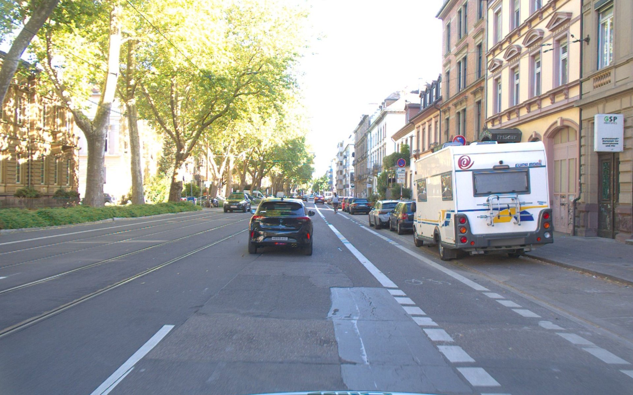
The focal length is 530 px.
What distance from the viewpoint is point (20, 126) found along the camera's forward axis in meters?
40.9

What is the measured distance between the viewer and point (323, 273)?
10.7 m

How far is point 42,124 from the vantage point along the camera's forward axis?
43451 millimetres

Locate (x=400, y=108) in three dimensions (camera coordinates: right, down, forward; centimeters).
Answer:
(1026, -1064, 6901)

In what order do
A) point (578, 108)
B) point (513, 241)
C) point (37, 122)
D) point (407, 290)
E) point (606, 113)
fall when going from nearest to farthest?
point (407, 290) < point (513, 241) < point (606, 113) < point (578, 108) < point (37, 122)

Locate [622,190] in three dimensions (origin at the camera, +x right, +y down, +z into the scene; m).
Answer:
(9.45, -0.10, 16.72)

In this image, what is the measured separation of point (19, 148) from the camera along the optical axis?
40.8 meters

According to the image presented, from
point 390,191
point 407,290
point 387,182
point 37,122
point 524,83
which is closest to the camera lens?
point 407,290

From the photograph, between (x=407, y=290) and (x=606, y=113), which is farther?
(x=606, y=113)

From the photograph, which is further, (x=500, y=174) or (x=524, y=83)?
(x=524, y=83)

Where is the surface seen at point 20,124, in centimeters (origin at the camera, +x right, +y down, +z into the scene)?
(-2347, -516, 4147)

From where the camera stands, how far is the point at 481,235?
1225 cm

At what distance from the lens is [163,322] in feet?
21.0

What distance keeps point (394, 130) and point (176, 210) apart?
35.8m

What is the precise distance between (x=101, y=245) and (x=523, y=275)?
38.6ft

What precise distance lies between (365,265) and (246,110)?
1429 inches

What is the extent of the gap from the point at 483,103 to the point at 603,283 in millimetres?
22507

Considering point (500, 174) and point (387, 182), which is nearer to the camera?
point (500, 174)

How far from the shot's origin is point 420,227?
55.7 ft

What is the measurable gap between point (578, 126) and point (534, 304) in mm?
13658

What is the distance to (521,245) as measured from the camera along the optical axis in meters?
13.1

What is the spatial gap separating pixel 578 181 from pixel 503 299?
13.1m

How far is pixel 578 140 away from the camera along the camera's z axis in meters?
19.8
